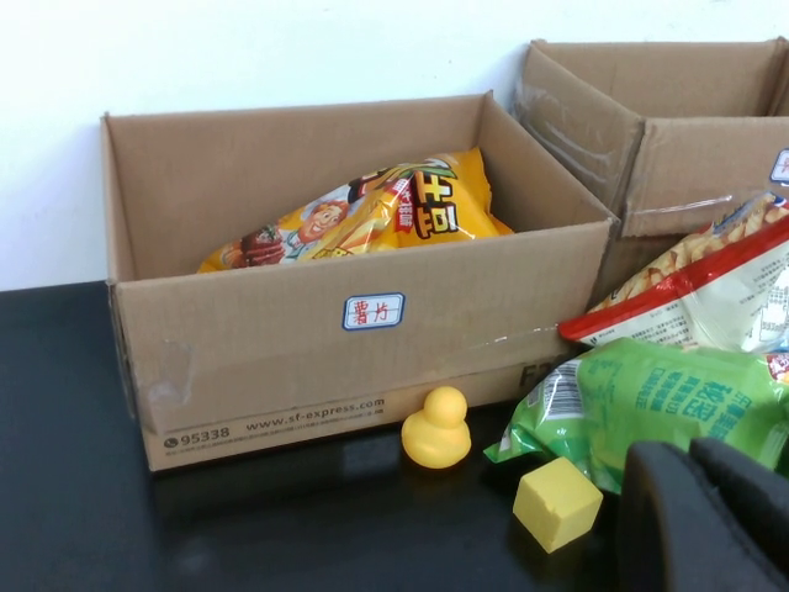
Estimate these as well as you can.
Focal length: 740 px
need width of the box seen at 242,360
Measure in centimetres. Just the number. 30.8
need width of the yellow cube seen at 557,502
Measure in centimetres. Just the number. 4.8
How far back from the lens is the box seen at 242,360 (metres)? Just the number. 0.447
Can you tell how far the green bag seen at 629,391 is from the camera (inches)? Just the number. 17.7
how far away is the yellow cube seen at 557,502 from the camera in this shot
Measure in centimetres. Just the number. 45.4
